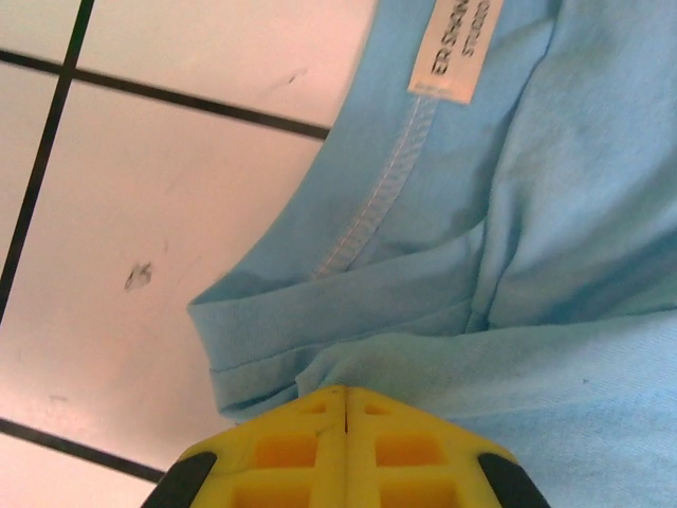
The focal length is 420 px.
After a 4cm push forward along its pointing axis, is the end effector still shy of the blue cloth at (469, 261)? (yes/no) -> no
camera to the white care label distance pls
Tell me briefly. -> The camera is 11cm from the white care label.
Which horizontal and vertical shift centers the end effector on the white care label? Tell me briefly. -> That's 3cm right and 8cm up.
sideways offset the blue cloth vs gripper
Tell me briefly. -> Something like 3cm right.
